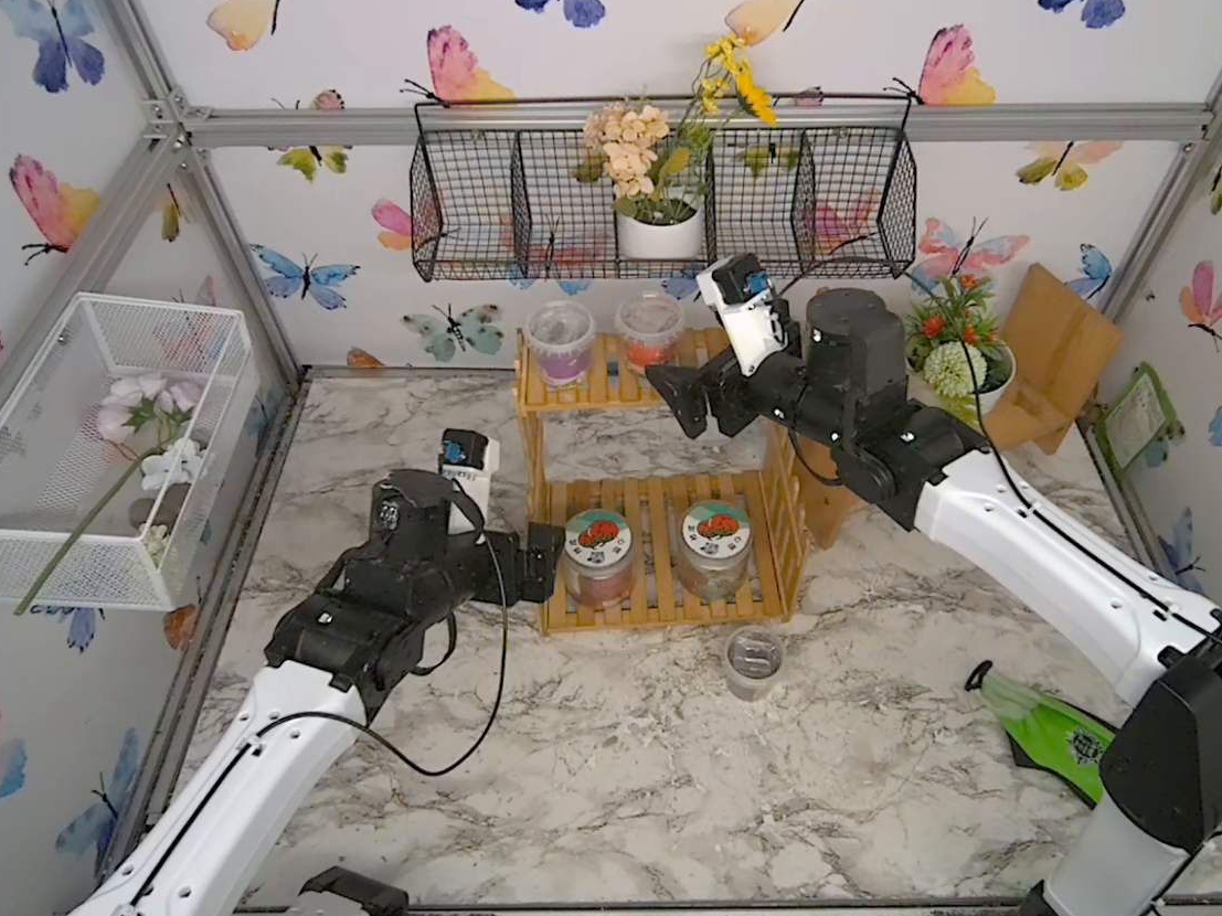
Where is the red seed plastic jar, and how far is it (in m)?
(647, 327), 0.802 m
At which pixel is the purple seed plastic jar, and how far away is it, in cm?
(561, 333), 79.9 cm
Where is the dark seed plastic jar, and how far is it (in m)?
(754, 656), 0.888 m
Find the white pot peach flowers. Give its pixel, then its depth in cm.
(657, 169), 87.8 cm
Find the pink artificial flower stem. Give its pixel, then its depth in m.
(147, 413), 0.758 m
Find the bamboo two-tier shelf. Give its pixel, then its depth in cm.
(710, 547), 91.9 cm
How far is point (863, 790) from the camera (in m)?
0.858
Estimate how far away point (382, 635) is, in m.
0.549
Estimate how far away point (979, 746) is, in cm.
88.5
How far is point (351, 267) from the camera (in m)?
1.132
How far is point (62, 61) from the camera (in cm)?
81.1
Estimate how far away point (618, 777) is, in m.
0.863
